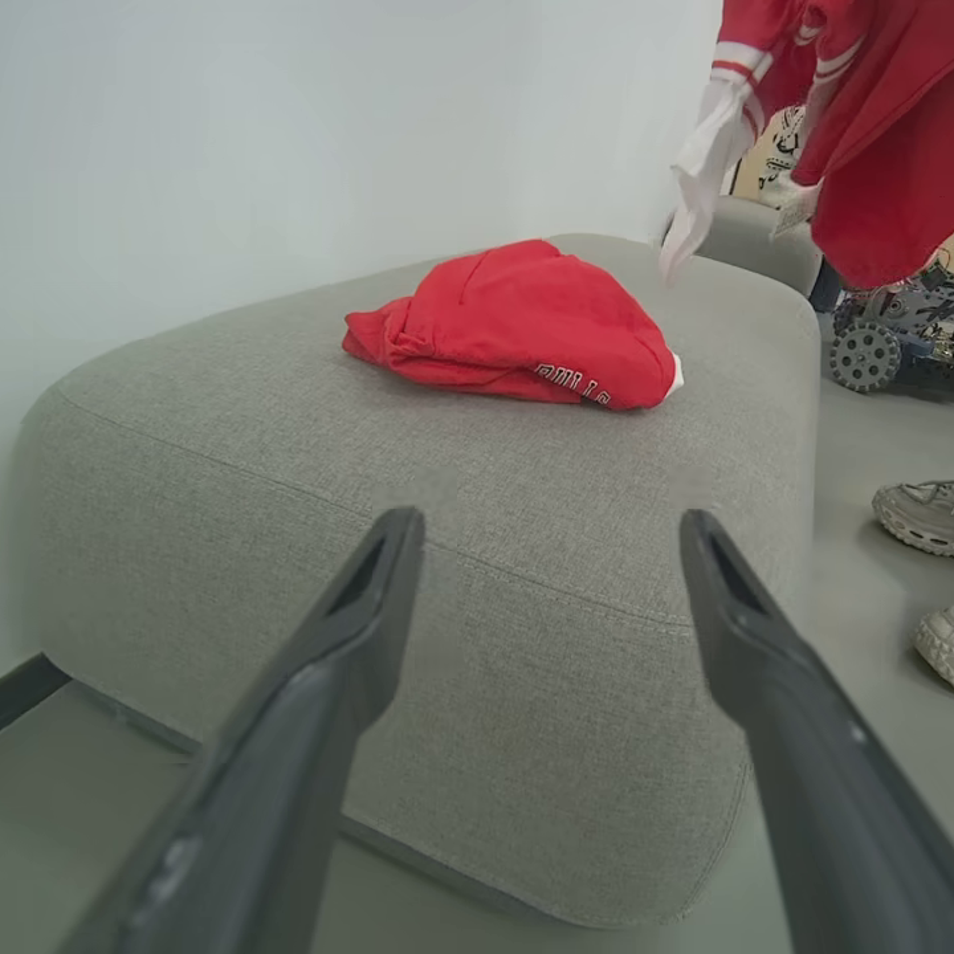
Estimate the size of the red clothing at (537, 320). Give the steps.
Real span ≈ 20.7 cm
Edges: (391, 302), (662, 336)
Span in pixels = √((662 − 391)² + (336 − 302)²) = 273 px
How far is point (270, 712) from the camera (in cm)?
6.9
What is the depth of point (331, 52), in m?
0.634
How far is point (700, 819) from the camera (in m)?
0.355
